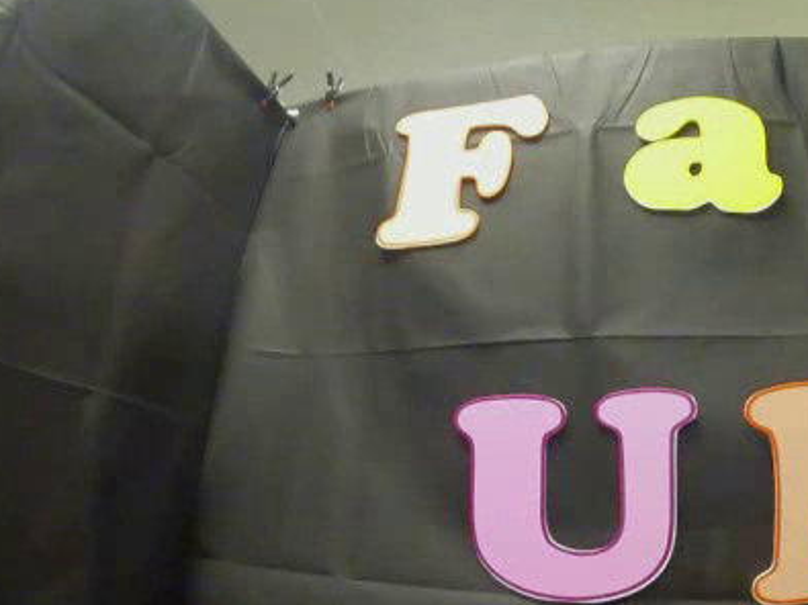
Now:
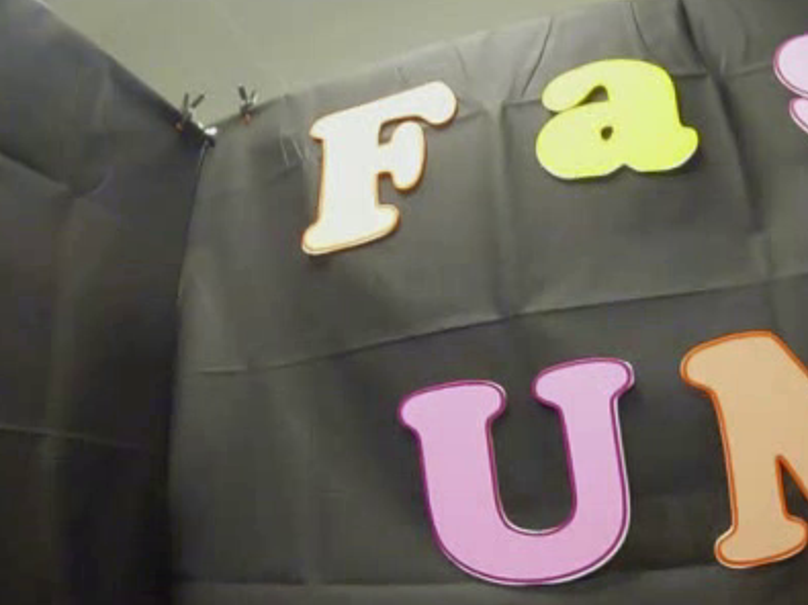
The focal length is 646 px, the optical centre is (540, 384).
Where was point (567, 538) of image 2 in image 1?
[608, 560]
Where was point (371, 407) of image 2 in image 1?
[425, 408]
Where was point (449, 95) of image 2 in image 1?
[541, 109]
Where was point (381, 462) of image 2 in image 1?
[428, 464]
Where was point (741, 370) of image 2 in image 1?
[801, 417]
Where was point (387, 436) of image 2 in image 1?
[439, 439]
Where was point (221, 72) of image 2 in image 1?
[304, 56]
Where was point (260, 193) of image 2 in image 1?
[337, 181]
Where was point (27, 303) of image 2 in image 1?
[94, 258]
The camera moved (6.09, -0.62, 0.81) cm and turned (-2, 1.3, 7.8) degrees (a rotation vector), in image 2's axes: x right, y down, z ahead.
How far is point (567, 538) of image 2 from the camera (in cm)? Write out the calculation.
Same point in image 1: (608, 560)
Lens distortion: too large to triangulate
Depth ≈ 73.9 cm
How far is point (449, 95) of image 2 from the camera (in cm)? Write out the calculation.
Same point in image 1: (541, 109)
Lens distortion: too large to triangulate
Depth ≈ 99.8 cm
